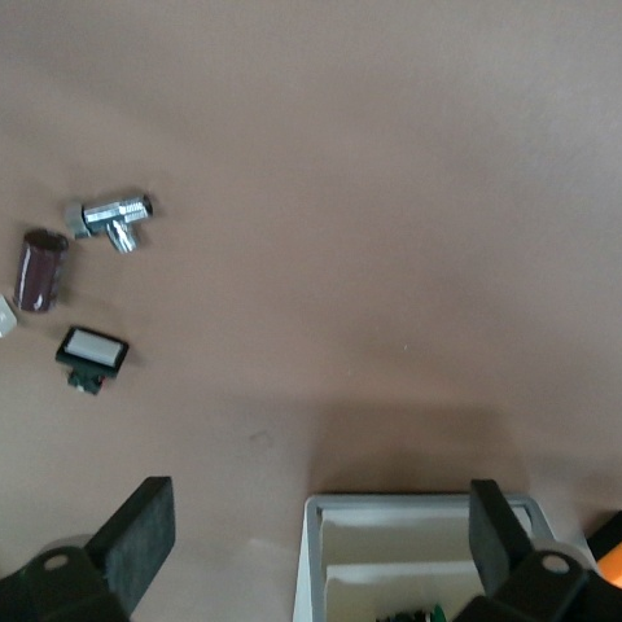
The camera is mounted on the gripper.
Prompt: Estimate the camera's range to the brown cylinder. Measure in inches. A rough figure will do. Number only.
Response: 14

